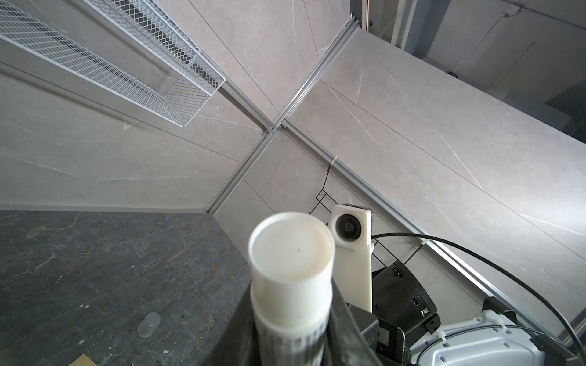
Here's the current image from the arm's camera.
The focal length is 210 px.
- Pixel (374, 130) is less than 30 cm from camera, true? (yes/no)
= No.
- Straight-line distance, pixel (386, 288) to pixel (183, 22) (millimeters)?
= 549
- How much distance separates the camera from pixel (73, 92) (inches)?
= 14.0
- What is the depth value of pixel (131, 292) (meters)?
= 0.392
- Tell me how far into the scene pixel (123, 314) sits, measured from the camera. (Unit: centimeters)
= 35.7
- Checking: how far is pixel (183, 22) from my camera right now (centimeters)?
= 41.1
